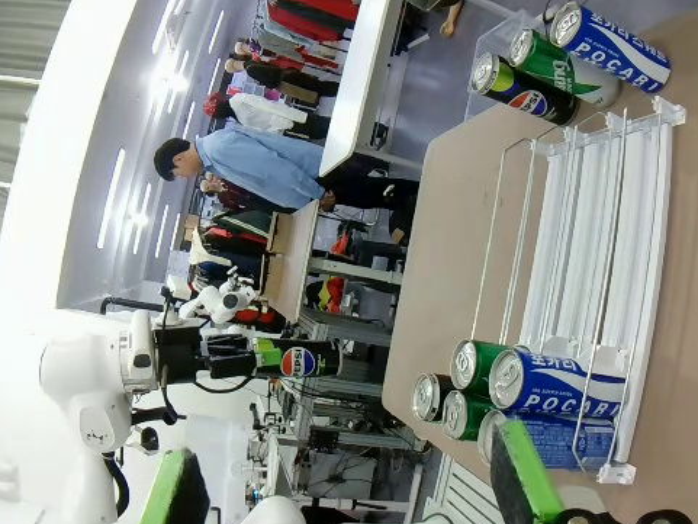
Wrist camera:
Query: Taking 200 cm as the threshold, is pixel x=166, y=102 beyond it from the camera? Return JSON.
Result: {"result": true}
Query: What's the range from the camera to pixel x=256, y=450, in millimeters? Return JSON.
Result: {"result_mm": 2665}
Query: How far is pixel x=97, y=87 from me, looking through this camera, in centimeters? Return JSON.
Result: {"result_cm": 347.4}
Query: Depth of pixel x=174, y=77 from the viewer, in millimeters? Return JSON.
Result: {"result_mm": 4717}
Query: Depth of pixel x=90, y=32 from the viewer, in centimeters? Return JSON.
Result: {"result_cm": 341.8}
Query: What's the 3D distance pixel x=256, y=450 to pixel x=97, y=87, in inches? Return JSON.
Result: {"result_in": 109.5}
